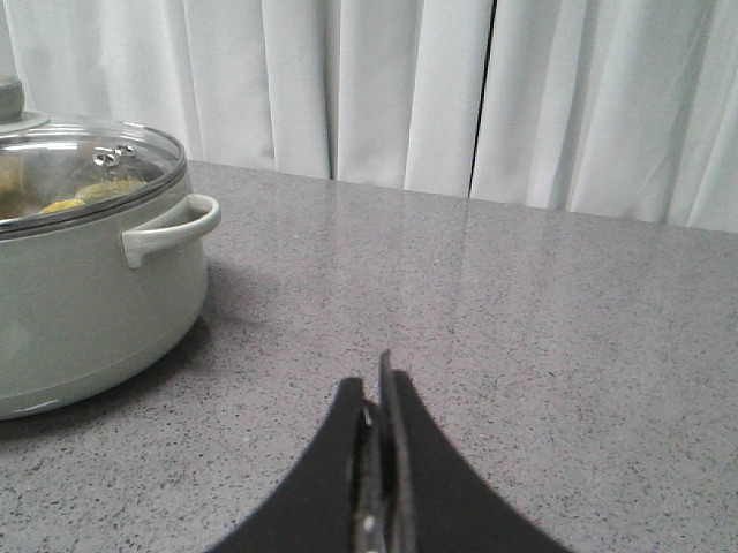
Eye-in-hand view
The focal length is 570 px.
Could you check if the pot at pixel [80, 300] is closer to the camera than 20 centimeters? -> No
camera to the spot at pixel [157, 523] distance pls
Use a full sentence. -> The spot at pixel [157, 523] sits 30.5 centimeters from the camera.
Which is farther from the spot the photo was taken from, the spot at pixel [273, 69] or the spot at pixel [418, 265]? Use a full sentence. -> Comparing the spot at pixel [418, 265] and the spot at pixel [273, 69], the more distant object is the spot at pixel [273, 69].
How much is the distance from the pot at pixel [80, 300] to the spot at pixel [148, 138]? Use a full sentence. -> Measured point to point, the pot at pixel [80, 300] and the spot at pixel [148, 138] are 17.5 centimeters apart.
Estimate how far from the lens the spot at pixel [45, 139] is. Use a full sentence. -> From the lens, the spot at pixel [45, 139] is about 48.3 centimeters away.
